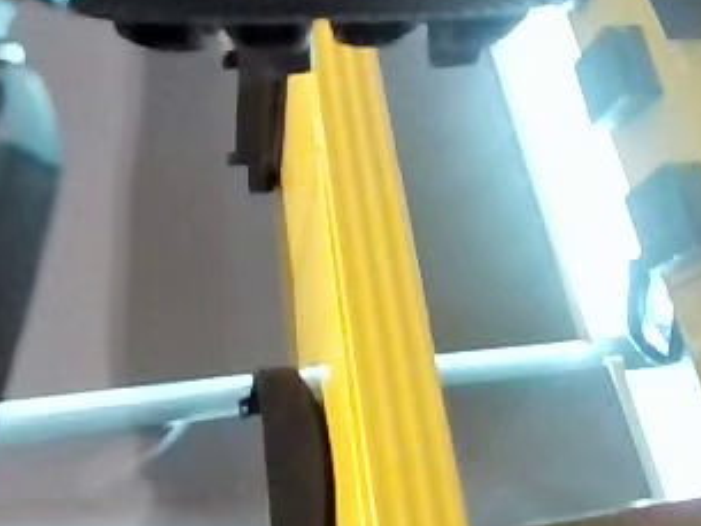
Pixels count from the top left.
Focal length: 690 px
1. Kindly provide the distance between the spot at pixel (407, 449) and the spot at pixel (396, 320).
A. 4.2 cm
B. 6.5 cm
B.
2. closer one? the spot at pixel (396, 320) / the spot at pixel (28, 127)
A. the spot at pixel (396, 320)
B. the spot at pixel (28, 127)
B.
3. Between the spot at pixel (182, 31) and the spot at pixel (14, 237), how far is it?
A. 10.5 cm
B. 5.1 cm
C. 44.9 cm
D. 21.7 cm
B.
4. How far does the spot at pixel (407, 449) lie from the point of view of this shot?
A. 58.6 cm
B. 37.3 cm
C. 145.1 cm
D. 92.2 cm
B.
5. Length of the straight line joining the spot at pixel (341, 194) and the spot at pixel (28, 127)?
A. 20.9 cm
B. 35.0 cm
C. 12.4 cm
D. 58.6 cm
B.
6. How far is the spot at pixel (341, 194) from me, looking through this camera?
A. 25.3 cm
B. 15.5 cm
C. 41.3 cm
C.
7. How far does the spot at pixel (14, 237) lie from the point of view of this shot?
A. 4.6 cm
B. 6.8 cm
B.
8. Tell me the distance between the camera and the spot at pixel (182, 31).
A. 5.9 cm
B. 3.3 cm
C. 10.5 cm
C.
